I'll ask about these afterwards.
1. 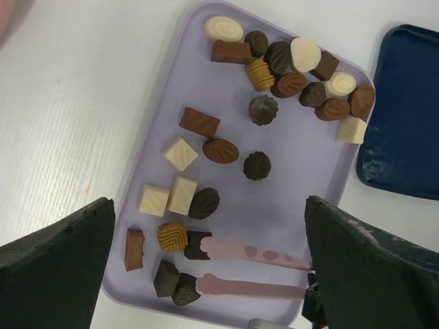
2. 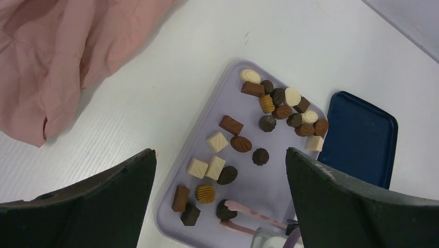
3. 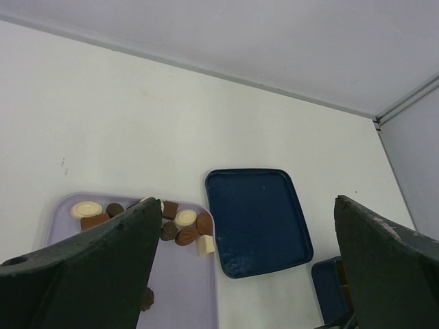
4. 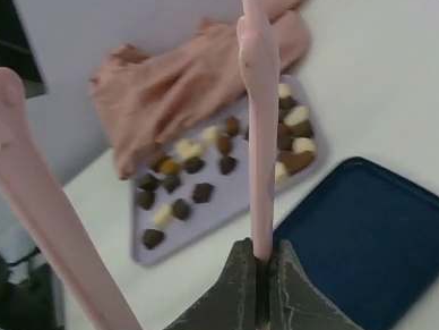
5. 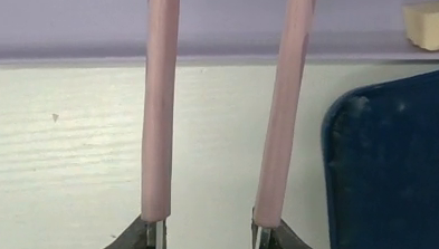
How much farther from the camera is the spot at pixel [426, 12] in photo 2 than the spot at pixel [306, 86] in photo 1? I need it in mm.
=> 161
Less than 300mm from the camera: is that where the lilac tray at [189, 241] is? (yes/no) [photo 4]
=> No.
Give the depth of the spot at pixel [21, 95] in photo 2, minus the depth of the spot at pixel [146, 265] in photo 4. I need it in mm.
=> -417
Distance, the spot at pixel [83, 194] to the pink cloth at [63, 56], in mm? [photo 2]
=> 245
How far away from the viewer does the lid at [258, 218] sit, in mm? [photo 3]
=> 521
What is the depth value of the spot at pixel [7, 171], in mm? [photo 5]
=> 246
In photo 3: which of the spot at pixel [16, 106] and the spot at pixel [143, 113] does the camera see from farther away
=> spot at pixel [143, 113]
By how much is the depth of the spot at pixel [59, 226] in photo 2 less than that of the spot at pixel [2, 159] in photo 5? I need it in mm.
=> 184
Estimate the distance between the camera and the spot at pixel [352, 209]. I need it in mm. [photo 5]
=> 246
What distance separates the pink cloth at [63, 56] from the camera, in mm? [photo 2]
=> 253
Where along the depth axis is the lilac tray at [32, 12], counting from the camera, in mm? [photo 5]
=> 227
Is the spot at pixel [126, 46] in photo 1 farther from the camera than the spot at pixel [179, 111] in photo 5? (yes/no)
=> Yes.
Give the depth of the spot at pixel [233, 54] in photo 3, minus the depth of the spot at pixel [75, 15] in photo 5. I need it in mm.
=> 410
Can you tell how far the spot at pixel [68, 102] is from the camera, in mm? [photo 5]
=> 237
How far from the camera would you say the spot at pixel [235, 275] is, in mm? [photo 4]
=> 110
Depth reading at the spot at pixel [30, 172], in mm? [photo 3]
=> 415
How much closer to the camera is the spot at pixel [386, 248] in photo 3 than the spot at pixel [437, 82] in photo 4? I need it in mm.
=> 482
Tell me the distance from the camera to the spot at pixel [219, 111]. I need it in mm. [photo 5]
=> 238
